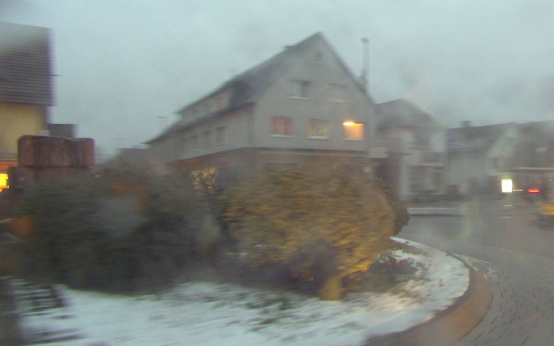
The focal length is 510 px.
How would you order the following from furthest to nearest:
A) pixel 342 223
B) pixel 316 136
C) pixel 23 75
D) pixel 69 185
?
1. pixel 316 136
2. pixel 23 75
3. pixel 69 185
4. pixel 342 223

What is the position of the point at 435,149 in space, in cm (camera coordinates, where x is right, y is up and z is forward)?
(1436, 203, 4475)

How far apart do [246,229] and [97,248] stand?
5.17ft

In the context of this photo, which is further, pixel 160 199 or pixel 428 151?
pixel 428 151

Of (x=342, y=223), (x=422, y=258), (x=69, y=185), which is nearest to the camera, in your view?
(x=342, y=223)

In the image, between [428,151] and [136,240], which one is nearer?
[136,240]

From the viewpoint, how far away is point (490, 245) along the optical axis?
1060 centimetres

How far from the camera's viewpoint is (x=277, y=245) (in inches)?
230

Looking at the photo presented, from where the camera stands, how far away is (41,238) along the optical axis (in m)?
5.97

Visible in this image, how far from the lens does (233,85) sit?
4221 cm

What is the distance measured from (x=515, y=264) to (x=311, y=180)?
15.1 ft

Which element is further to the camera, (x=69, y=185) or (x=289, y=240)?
(x=69, y=185)

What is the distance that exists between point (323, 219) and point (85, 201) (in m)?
2.73

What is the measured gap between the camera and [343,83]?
131 feet

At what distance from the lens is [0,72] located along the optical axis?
32.5 metres

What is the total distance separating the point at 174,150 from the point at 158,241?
166 ft

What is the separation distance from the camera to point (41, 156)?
886cm

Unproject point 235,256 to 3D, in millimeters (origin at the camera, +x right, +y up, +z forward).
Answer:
(-560, -1136, 7380)

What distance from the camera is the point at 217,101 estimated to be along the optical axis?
1782 inches

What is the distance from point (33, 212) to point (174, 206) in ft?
4.88

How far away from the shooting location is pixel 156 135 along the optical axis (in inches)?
2324

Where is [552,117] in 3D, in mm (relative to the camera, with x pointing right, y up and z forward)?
(10398, 2027, 17995)

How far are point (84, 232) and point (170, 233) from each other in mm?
873
